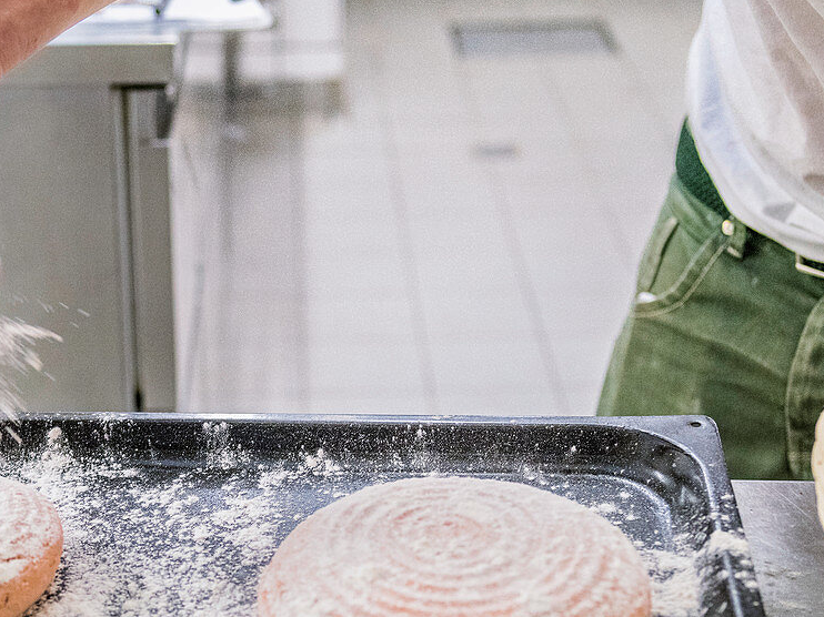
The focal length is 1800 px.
<question>Camera-to-floor drain grate at column 531, row 38 range in m?</question>
<answer>3.86</answer>
<question>How long is the floor drain grate at column 531, row 38 from one end to the other in m?</question>
<answer>0.35</answer>
